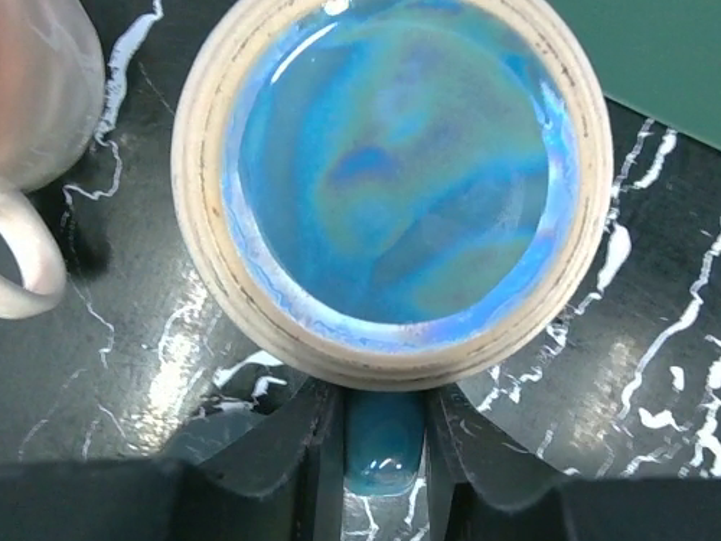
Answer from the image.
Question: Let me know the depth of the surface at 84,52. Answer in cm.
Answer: Depth: 18.7 cm.

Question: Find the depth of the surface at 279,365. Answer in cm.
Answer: Its depth is about 22.4 cm.

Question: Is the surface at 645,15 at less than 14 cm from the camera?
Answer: no

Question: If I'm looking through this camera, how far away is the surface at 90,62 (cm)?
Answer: It's about 19.2 cm away.

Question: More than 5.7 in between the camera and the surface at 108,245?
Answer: yes

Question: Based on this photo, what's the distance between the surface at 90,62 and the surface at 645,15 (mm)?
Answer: About 196 mm apart.

